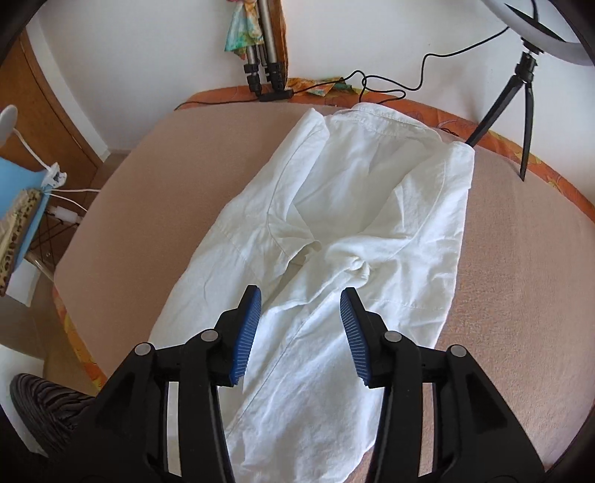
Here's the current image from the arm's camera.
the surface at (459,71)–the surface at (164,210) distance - 51.7 cm
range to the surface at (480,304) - 16.7 cm
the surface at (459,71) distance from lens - 24.0 cm
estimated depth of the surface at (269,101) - 38.0 cm
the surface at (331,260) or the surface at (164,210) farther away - the surface at (164,210)
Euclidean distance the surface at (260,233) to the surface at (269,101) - 30.5 cm
